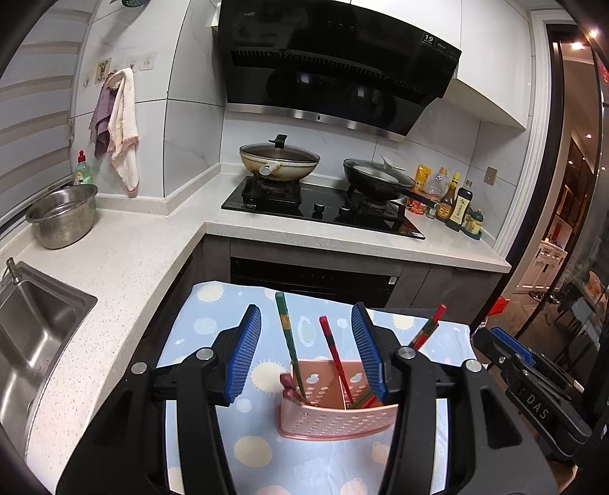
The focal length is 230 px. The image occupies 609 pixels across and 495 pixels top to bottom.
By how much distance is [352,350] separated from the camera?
43.2cm

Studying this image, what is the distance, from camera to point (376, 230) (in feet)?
2.657

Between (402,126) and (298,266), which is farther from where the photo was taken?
(402,126)

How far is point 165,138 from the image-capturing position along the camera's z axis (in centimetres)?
53.6

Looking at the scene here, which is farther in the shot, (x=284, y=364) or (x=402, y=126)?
(x=402, y=126)

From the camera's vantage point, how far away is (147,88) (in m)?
0.437

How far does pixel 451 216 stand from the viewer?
1.031 m

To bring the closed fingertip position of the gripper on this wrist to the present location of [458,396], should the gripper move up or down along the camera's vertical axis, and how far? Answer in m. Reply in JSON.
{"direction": "down", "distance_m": 0.018}

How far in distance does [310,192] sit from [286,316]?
0.908 metres

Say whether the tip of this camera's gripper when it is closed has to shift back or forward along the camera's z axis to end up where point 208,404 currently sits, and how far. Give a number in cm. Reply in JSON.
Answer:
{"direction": "back", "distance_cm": 7.6}

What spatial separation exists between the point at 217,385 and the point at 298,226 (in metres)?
0.673

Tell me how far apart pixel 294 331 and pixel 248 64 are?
0.994 meters

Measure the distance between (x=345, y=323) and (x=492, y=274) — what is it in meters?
0.874

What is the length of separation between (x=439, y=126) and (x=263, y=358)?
1.390 metres

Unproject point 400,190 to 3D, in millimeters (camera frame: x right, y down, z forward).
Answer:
(361, -215, 817)

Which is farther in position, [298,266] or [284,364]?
[298,266]

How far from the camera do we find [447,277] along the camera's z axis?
0.818 metres

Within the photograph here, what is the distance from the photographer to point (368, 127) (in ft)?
3.301

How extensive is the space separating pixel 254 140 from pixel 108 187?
0.742m

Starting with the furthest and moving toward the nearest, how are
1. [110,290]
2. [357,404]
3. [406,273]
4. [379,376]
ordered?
1. [406,273]
2. [110,290]
3. [357,404]
4. [379,376]

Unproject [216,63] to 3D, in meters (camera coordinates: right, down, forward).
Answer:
(-0.363, -0.752, 0.691)

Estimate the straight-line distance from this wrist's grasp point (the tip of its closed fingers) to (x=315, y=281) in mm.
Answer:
672

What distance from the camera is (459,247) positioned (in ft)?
2.800

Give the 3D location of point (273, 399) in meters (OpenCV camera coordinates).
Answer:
(-0.050, 0.243, 0.314)

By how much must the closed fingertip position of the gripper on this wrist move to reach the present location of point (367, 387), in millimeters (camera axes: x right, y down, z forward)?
(89, 165, 152)

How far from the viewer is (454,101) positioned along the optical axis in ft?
2.926

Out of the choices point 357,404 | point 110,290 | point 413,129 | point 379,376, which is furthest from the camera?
point 413,129
